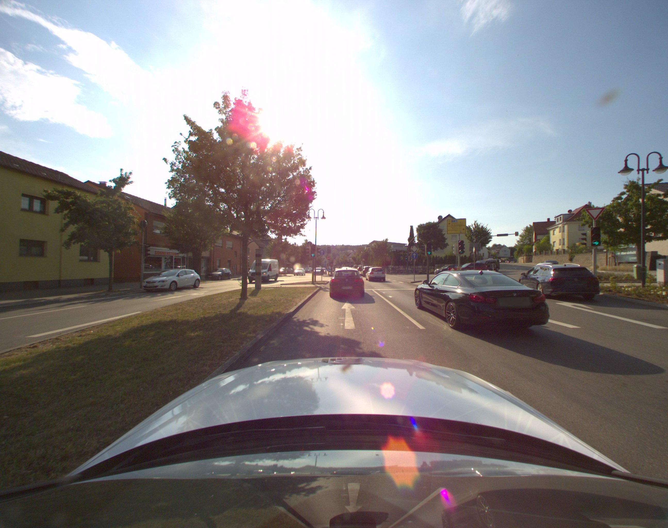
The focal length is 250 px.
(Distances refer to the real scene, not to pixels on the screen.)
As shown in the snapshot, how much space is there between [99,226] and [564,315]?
22633 mm

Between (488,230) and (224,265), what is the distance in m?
49.7

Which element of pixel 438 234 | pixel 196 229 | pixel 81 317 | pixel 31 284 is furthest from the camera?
pixel 438 234

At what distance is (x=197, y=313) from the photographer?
25.2ft

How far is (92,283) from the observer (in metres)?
19.5

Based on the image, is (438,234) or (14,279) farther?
(438,234)

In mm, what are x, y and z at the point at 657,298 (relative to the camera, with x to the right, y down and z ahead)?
(11226, 1243, 8812)

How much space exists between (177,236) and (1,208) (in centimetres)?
1173

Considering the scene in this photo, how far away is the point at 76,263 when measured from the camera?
18.1 metres

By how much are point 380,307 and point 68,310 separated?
457 inches

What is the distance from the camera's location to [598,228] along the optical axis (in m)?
18.1

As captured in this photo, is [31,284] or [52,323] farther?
[31,284]

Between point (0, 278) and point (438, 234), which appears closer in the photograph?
point (0, 278)

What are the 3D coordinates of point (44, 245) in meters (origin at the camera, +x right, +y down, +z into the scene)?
(-19.35, -1.14, 16.42)

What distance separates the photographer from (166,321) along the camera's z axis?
262 inches

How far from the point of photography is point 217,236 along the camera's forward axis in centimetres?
2791

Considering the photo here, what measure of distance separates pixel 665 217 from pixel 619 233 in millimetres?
2059

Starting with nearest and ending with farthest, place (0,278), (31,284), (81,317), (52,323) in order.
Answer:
1. (52,323)
2. (81,317)
3. (0,278)
4. (31,284)

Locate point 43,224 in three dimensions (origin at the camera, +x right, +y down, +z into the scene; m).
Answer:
(-19.09, -2.45, 16.17)

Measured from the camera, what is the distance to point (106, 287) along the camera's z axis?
19.1 meters

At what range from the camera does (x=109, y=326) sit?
246 inches

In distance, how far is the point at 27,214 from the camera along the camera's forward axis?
15332mm

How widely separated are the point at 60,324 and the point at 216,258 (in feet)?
109
